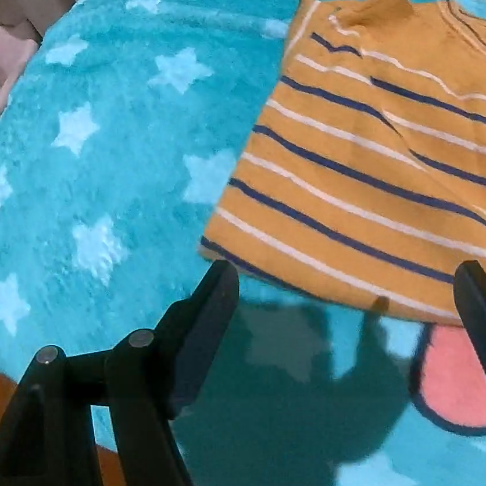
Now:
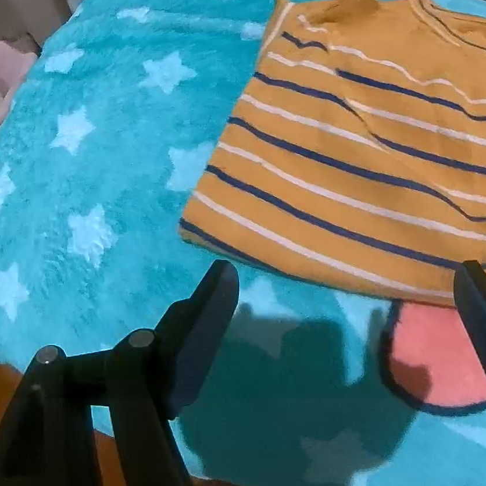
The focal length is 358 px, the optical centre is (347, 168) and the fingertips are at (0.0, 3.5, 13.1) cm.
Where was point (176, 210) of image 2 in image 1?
[193, 225]
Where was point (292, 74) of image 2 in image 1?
[324, 80]
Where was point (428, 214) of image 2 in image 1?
[465, 237]
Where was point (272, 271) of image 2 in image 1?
[301, 293]
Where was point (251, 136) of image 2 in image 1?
[279, 148]
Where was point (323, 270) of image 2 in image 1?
[355, 293]
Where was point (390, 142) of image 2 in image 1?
[429, 159]
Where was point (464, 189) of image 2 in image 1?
out of view
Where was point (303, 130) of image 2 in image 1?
[335, 143]
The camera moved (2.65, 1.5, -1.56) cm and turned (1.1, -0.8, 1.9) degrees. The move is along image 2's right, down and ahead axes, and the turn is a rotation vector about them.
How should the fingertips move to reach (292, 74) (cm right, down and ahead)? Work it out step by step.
Same point in image 1: (324, 80)
Lens distortion: small
Corrected for the turn = (324, 80) rotated by (-1.1, 0.8, -1.9) degrees = (326, 88)
Parallax in x = 326 - 292 = 34 px
Pixels from centre = 326 - 347 = -21 px
Depth = (focal length * move right - pixels from centre * move ahead) / parallax = (358 * 2.65 - (-21) * (-1.56)) / 34 = (948.7 - 32.76) / 34 = 915.94 / 34 = 26.9 cm
Right of the camera: about -4.2 cm
Down from the camera: about -7.3 cm
From the fingertips = (right, down, depth) - fingertips = (-4.2, -7.3, 26.9) - (0.0, 3.5, 13.1) = (-4.2, -10.8, 13.8) cm
Is that point where the fingertips would close? no
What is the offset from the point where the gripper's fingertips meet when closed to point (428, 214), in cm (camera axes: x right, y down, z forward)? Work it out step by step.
Same point in image 1: (465, 237)
Lens distortion: too large to triangulate
Depth: about 21.6 cm
Right of the camera: about 5.0 cm
Down from the camera: about 2.9 cm
From the fingertips = (right, down, depth) - fingertips = (5.0, 2.9, 21.6) - (0.0, 3.5, 13.1) = (5.0, -0.6, 8.5) cm
Is that point where the fingertips would close? no
